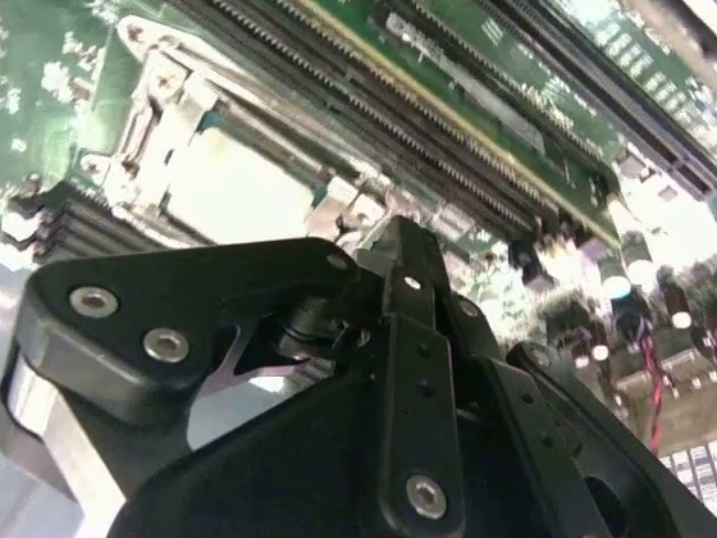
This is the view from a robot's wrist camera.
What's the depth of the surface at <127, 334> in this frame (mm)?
About 71 mm

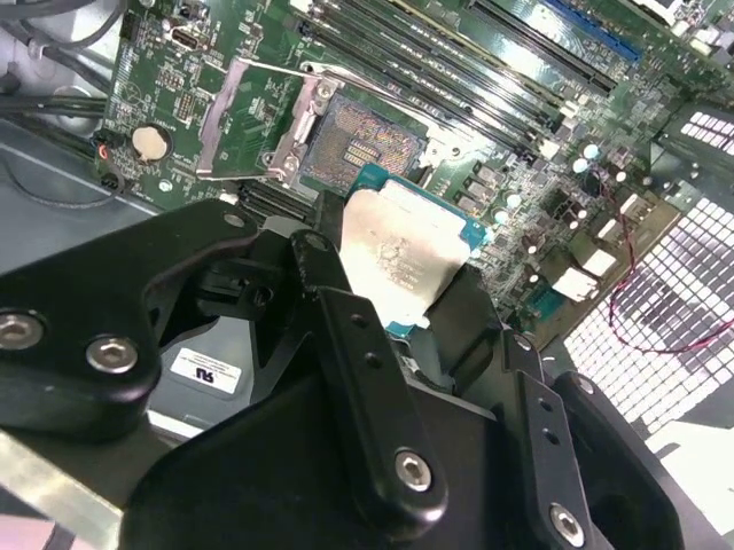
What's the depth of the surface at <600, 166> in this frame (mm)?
About 266 mm

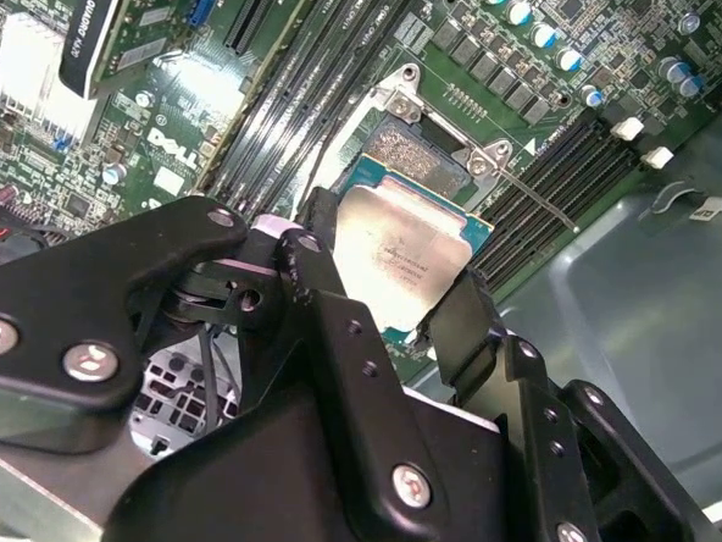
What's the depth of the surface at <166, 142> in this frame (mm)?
About 242 mm

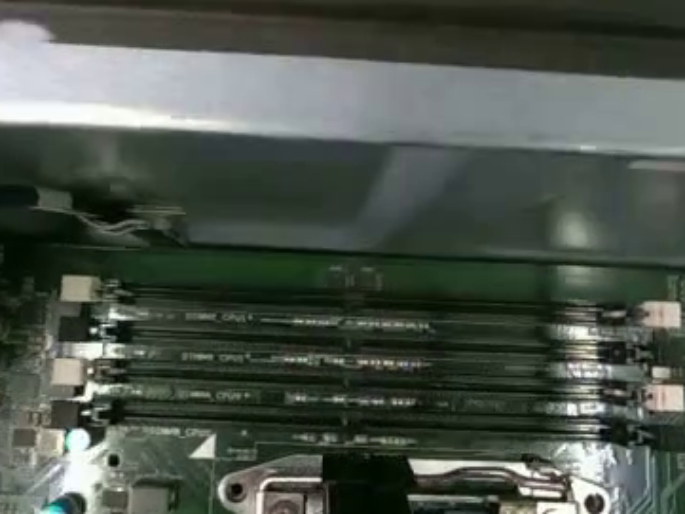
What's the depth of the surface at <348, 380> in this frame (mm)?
About 205 mm

